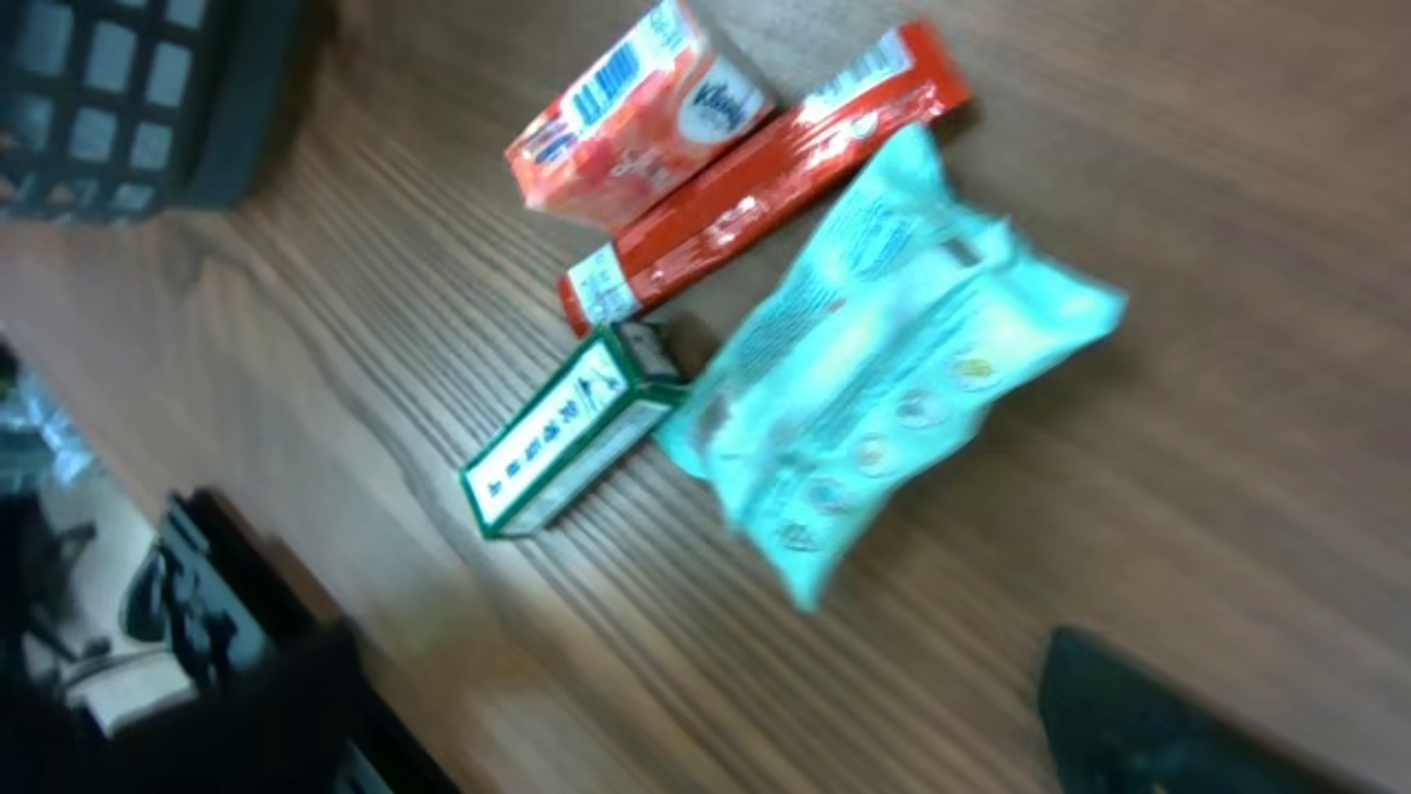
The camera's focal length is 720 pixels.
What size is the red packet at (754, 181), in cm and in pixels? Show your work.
Actual size ≈ 15.4 cm
Edges: (566, 309), (946, 53)
Size in the image = √((946 - 566)² + (309 - 53)²) = 458 px
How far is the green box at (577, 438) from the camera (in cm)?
26.1
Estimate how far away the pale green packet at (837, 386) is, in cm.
20.6
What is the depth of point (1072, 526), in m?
0.204
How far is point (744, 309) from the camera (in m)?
0.248
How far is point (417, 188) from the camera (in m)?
0.317
